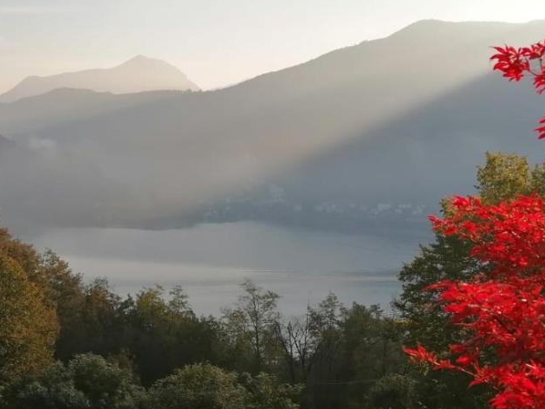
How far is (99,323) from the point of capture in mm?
28950

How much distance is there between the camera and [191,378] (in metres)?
19.8

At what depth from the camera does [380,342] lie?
2927 cm

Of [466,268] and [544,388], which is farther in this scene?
[466,268]

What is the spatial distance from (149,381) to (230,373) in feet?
25.1

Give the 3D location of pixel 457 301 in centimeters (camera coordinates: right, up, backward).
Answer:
(92, -49, -353)

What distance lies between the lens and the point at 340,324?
30.6 meters

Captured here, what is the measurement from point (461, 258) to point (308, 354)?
580 inches

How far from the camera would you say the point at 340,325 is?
3055 cm

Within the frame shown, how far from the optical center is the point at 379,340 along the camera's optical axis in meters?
29.3

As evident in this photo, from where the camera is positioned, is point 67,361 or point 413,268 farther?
point 67,361

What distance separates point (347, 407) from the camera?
81.3 feet

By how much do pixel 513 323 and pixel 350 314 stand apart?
2831cm

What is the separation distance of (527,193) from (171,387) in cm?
1046

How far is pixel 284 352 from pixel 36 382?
12564 millimetres

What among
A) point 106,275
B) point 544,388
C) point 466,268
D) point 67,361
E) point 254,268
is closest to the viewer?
point 544,388

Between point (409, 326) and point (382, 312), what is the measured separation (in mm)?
15414

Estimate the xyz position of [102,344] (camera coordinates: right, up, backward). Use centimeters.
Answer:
(-695, -573, -2730)

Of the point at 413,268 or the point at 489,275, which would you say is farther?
the point at 413,268

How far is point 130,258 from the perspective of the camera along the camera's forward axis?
65.0 m

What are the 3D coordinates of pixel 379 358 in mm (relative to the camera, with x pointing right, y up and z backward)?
(4294, -6293, -28413)

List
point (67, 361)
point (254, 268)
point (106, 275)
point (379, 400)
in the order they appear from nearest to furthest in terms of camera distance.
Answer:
point (379, 400), point (67, 361), point (106, 275), point (254, 268)

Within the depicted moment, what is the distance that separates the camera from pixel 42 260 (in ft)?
102
